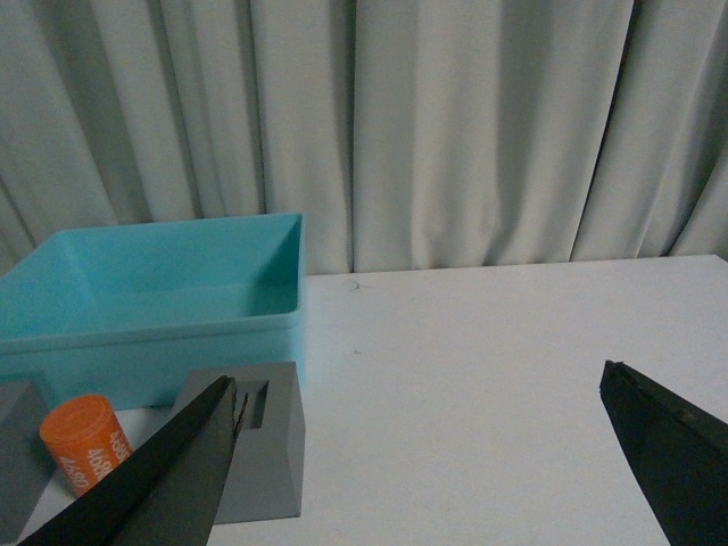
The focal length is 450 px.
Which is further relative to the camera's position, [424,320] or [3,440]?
[424,320]

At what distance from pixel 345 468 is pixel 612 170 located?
49.1cm

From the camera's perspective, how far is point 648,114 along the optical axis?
53.6 centimetres

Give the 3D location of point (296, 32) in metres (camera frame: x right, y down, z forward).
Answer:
(-0.074, -0.266, 0.486)

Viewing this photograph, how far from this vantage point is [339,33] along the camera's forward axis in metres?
0.498

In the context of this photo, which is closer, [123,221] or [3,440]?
[3,440]

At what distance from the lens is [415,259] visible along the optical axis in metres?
0.654

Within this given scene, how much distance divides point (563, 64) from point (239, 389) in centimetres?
48.1

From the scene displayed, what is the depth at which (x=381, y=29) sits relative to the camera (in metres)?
0.473

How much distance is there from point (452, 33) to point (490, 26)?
0.045 m

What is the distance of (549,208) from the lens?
2.027ft

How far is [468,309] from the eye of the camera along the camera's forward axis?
0.575 meters

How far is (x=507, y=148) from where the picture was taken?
57.4 cm

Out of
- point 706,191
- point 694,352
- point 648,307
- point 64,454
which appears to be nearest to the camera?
point 64,454

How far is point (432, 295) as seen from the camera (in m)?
0.607

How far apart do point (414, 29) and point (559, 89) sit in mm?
183

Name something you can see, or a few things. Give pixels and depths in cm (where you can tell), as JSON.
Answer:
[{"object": "rectangular-recess cube", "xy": [264, 441], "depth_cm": 31.0}, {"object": "cylinder", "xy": [83, 441], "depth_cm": 32.2}, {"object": "box", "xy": [149, 298]}]

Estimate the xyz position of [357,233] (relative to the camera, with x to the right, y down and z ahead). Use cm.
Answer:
(-0.9, -6.2, 62.7)
